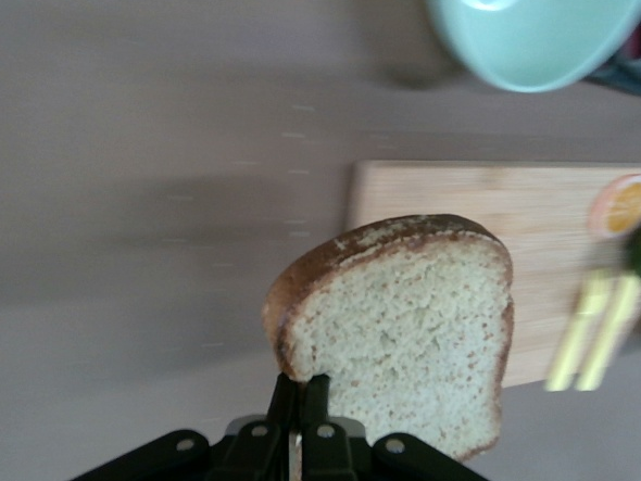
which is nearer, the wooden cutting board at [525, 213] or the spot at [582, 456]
wooden cutting board at [525, 213]
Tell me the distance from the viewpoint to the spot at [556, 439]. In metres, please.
0.534
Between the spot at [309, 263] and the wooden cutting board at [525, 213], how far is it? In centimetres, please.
23.7
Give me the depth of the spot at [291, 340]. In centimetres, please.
14.1
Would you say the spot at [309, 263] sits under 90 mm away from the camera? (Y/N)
N
